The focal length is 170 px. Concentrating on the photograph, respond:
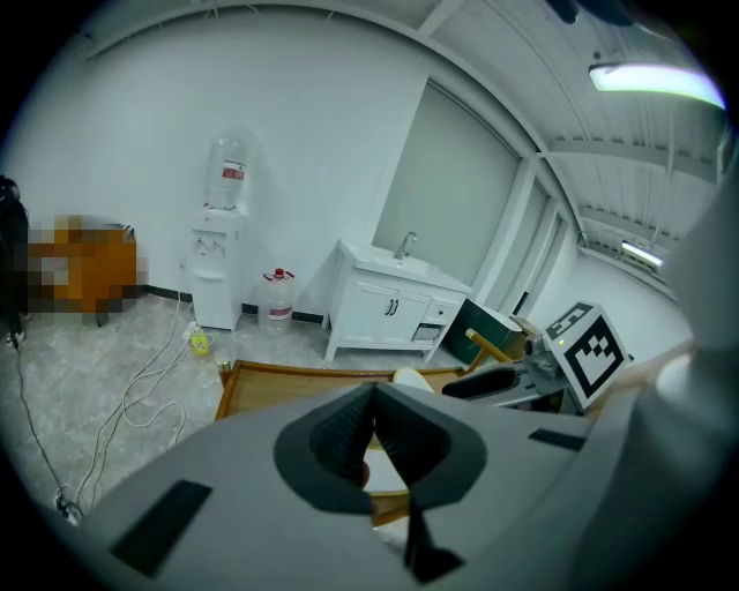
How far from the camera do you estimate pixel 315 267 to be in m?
1.37

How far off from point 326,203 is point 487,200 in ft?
5.82

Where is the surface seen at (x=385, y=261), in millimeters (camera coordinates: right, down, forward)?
(106, -247, 1187)

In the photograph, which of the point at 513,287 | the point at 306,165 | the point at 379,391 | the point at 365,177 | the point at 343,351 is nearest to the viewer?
the point at 379,391

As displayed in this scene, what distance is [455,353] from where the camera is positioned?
5.855 feet

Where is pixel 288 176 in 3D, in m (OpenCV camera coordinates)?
(-0.570, -0.848, 1.006)

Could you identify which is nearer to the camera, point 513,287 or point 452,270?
point 452,270

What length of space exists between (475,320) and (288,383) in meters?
1.74

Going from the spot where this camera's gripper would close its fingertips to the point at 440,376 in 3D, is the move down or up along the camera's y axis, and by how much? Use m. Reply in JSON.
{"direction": "down", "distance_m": 0.185}

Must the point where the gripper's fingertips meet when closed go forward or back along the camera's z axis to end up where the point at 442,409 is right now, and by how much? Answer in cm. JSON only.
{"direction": "back", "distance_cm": 4.5}

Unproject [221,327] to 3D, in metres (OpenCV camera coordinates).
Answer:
(-1.142, 0.234, 1.088)

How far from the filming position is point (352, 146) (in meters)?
1.02

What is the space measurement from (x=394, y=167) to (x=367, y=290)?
989 millimetres

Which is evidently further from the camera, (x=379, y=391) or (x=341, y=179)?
(x=341, y=179)

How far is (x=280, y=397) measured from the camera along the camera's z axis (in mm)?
271

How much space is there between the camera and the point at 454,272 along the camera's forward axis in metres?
1.93

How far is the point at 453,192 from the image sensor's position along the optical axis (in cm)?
146.5

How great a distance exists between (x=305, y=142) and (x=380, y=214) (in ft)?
2.52

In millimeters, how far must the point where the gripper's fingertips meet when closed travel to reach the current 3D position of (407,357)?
1566

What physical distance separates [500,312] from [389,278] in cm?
258.9

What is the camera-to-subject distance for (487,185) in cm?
151.9

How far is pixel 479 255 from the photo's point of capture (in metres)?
1.94

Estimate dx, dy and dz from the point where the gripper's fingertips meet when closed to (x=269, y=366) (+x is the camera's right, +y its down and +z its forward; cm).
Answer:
(-21.0, 8.7, 19.9)

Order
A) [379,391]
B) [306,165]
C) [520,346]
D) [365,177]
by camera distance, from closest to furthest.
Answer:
[379,391]
[306,165]
[365,177]
[520,346]

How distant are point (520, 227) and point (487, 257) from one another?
2.512 feet

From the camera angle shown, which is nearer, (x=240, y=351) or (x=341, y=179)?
(x=240, y=351)

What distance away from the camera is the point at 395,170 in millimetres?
1256
